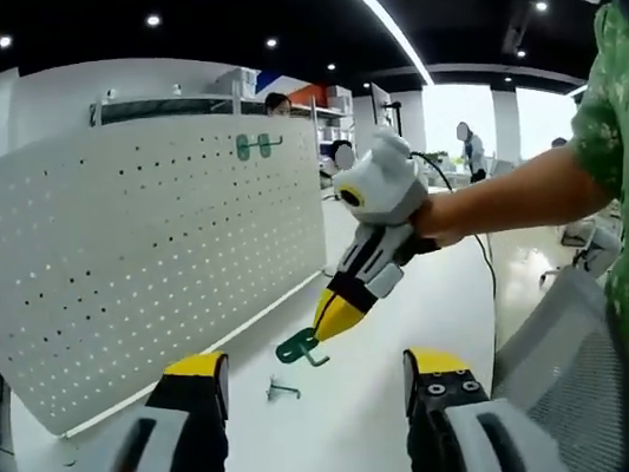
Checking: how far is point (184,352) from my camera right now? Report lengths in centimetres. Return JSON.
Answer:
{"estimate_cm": 32.7}
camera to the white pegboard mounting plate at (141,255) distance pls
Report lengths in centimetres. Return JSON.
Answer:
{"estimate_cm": 26.7}
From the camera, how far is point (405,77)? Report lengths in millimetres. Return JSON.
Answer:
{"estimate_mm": 4517}
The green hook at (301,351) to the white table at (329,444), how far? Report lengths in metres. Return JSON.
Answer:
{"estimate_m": 0.130}
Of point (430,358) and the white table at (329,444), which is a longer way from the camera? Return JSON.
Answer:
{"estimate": "white table at (329,444)"}
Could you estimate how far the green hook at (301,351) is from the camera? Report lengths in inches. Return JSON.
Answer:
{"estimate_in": 8.4}
